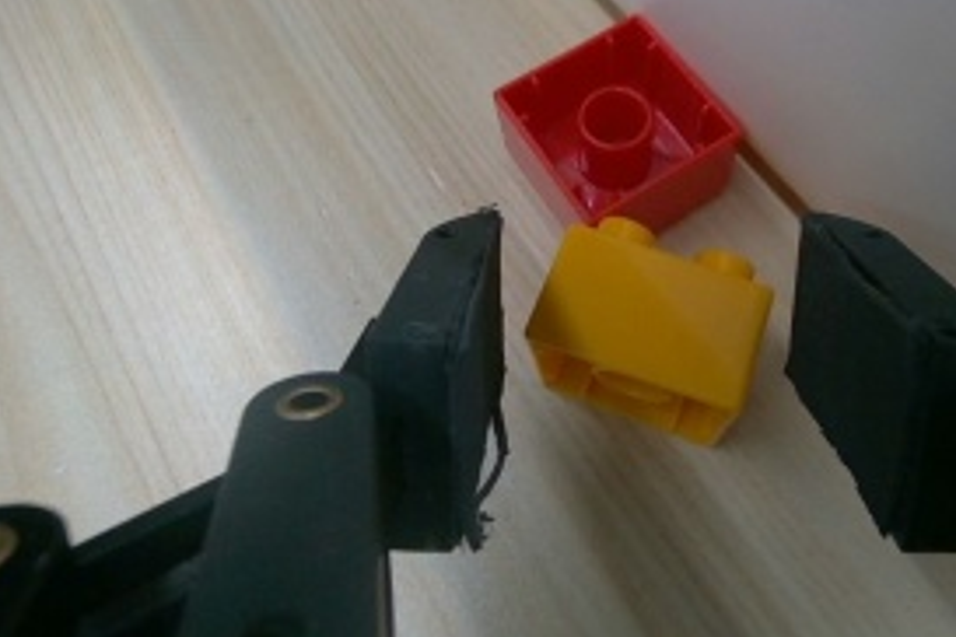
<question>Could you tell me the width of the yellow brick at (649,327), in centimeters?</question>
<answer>About 3.1 centimeters.</answer>
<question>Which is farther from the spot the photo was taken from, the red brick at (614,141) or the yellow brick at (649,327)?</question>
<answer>The red brick.</answer>
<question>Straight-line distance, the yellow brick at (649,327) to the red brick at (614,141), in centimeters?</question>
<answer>About 4.4 centimeters.</answer>
